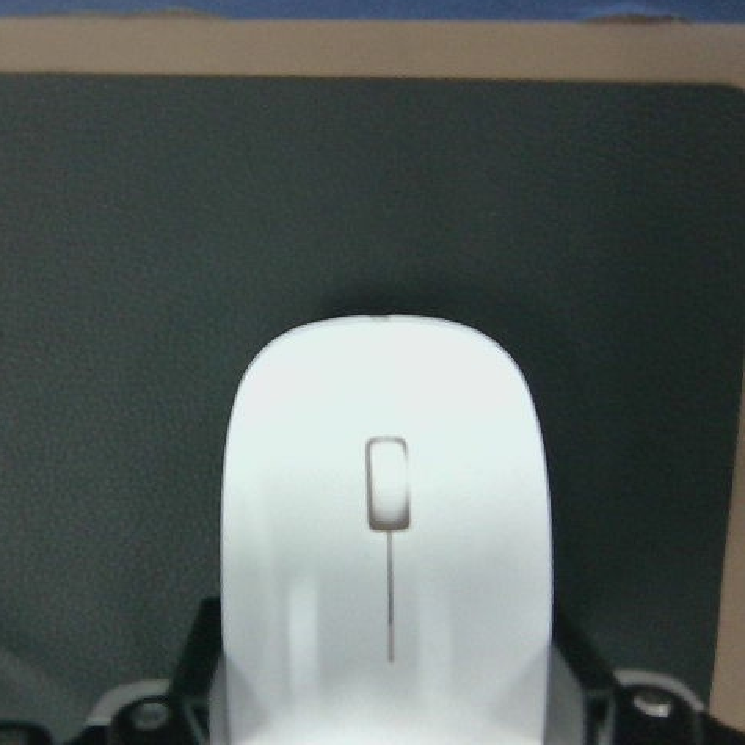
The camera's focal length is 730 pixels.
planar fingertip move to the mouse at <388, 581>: Right 0.0 cm and up 2.1 cm.
